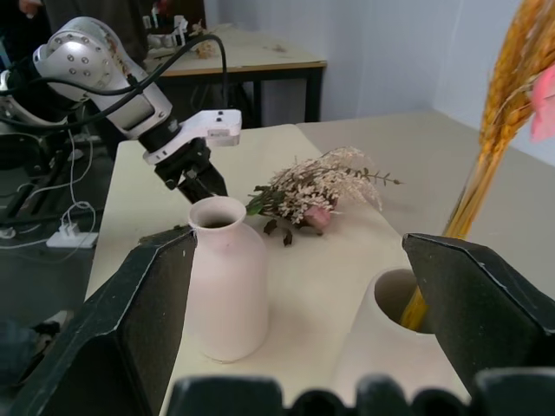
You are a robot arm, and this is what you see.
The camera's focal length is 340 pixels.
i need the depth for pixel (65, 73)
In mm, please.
315
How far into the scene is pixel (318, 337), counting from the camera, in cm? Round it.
33
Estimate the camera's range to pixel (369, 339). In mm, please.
197
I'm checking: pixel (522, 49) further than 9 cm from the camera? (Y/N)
Y
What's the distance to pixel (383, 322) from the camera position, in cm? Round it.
18
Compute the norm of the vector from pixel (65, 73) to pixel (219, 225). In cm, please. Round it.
21
